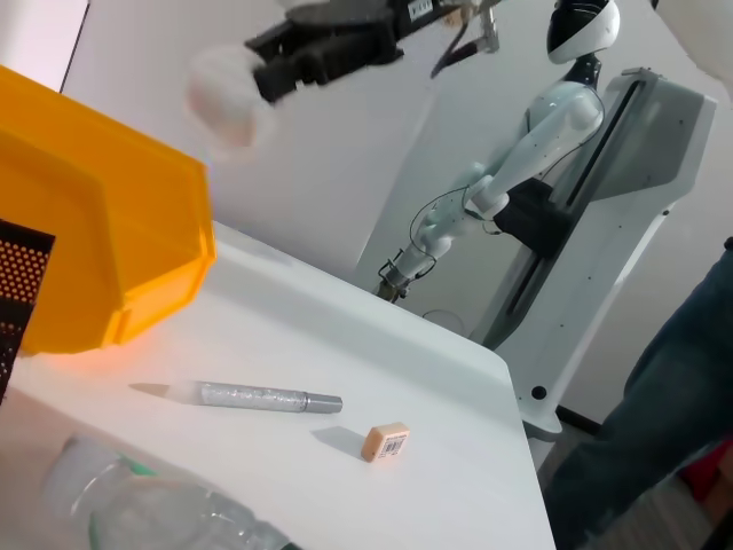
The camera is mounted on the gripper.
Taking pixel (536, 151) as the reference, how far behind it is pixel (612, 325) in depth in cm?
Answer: 81.8 cm.
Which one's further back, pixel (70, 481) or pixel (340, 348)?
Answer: Pixel (340, 348).
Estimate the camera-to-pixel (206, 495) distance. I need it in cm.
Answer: 27.8 cm.
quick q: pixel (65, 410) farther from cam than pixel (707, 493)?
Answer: No.
